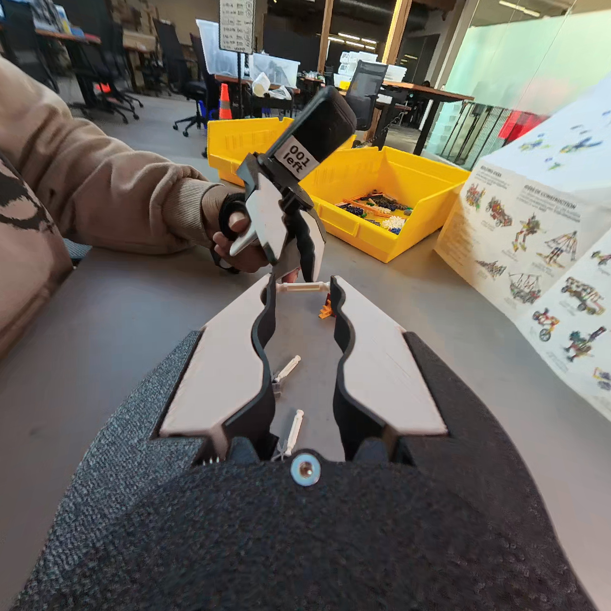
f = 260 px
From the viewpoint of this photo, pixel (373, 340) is 9.1 cm away.
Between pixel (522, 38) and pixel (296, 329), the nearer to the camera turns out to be pixel (296, 329).
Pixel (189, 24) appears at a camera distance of 497.6 cm.
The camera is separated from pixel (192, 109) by 446.9 cm.
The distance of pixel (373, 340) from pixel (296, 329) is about 18.1 cm.
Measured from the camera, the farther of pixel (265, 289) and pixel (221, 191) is pixel (221, 191).
